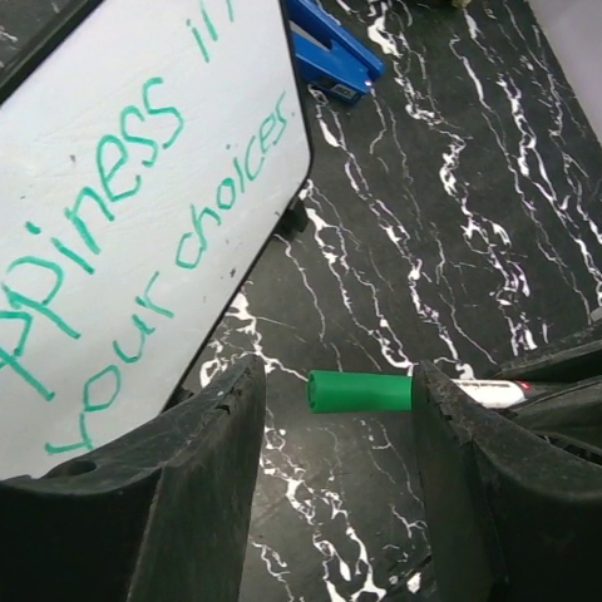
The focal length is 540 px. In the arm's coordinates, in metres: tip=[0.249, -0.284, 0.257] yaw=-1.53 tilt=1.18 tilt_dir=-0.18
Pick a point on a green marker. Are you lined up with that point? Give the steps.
Green marker: at (344, 391)
Where the gripper would land, going straight down: (322, 374)
Offset right in the image ≈ 0.007 m
Offset up in the image ≈ -0.005 m
Image right, in the arm's axes = (cos(yaw), sin(yaw)) = (cos(-1.53), sin(-1.53)) = (0.041, -0.999)
Image up, in the arm's axes = (-sin(yaw), cos(yaw)) = (0.999, 0.041)
Move = offset right * image right + offset up * image up = 0.007 * (0.041, -0.999) + (-0.005) * (0.999, 0.041) = (-0.005, -0.007) m
Target = tip + move = (0.249, -0.284) + (-0.005, -0.007) = (0.244, -0.291) m
Length of the move = sqrt((-0.005)^2 + (-0.007)^2) = 0.009 m
Lined up (within 0.02 m)? 0.009 < 0.02, so yes
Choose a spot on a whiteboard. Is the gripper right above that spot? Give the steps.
Whiteboard: at (23, 307)
Where the gripper would land, going straight down: (322, 374)
Offset right in the image ≈ -0.083 m
Offset up in the image ≈ 0.031 m
Image right, in the arm's axes = (cos(yaw), sin(yaw)) = (cos(-1.53), sin(-1.53)) = (0.041, -0.999)
Image up, in the arm's axes = (-sin(yaw), cos(yaw)) = (0.999, 0.041)
Move = offset right * image right + offset up * image up = -0.083 * (0.041, -0.999) + 0.031 * (0.999, 0.041) = (0.028, 0.084) m
Target = tip + move = (0.249, -0.284) + (0.028, 0.084) = (0.277, -0.200) m
Length of the move = sqrt(0.028^2 + 0.084^2) = 0.089 m
Lined up (within 0.02 m)? 0.089 >= 0.02, so no
